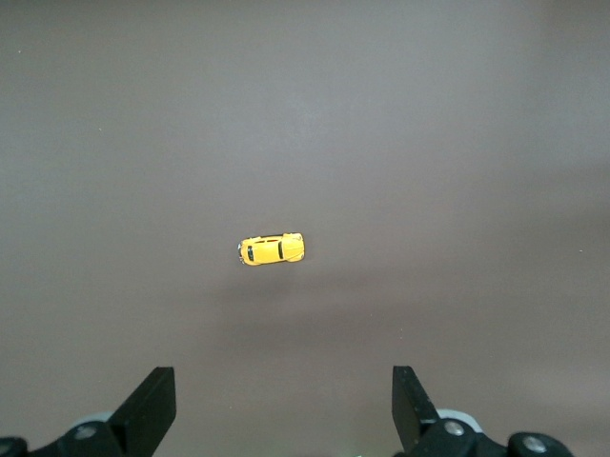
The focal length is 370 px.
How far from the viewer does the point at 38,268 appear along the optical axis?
0.640 meters

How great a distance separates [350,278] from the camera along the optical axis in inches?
25.40

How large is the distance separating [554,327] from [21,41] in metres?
1.023

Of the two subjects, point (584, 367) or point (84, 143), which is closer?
point (84, 143)

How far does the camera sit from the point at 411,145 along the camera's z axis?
61.4 cm

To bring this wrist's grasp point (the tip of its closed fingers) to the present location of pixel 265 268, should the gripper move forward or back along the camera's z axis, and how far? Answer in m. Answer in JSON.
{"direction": "forward", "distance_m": 0.478}

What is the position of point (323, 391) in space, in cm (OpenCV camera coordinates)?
(2.9, 29.2, 67.4)

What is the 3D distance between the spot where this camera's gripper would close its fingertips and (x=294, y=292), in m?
0.486

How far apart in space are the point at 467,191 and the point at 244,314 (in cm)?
44.0

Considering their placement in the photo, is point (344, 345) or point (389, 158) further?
point (344, 345)

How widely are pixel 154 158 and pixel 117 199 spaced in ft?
0.315

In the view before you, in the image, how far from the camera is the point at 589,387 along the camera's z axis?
674mm

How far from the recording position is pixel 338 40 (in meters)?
0.592

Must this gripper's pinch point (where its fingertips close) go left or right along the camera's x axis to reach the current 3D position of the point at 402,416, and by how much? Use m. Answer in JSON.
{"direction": "right", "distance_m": 0.048}

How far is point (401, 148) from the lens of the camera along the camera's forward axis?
61.5cm

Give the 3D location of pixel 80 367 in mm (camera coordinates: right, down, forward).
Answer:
(-413, 246, 665)

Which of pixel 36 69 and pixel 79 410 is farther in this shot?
pixel 79 410

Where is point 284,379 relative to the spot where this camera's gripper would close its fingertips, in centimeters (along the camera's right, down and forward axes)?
(-3.2, 20.5, 50.6)

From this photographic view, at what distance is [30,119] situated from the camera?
1.988ft

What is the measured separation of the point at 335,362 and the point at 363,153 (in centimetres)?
37.2

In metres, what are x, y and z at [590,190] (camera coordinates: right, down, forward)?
(0.483, -0.072, 0.626)

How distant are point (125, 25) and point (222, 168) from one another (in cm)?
27.3

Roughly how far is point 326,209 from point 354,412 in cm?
37.9

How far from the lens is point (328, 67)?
59.7cm

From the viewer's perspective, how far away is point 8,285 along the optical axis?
2.110 feet
